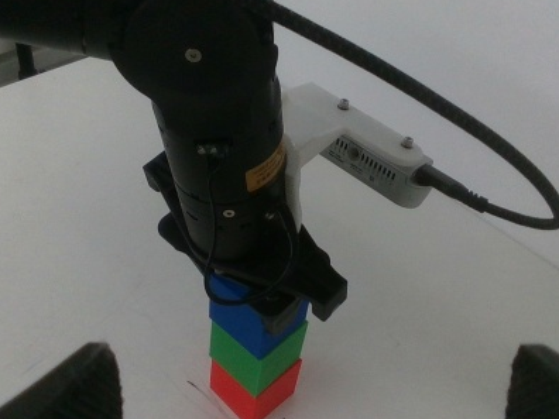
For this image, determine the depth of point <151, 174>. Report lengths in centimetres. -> 36.2 cm
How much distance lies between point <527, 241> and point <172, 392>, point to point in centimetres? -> 41.3 cm
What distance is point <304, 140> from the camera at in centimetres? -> 32.8 cm
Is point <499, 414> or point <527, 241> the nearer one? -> point <499, 414>
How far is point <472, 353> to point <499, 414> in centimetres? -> 6.1 cm
